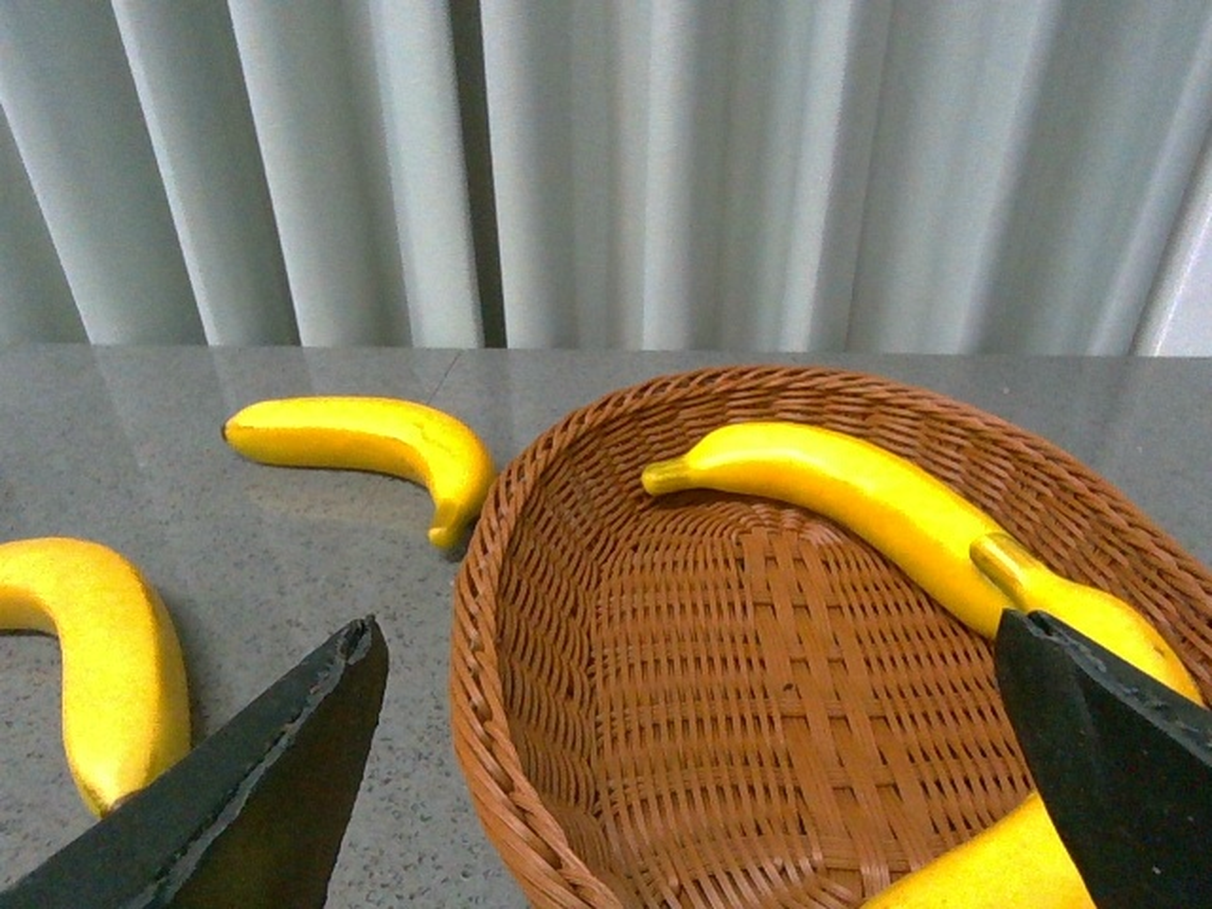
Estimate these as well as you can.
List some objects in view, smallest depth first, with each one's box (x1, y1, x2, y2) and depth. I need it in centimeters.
1. yellow banana: [0, 538, 189, 816]; 24.9 cm
2. brown wicker basket: [453, 367, 1212, 909]; 28.2 cm
3. yellow banana: [642, 422, 1199, 909]; 31.0 cm
4. yellow banana: [223, 396, 494, 547]; 40.5 cm

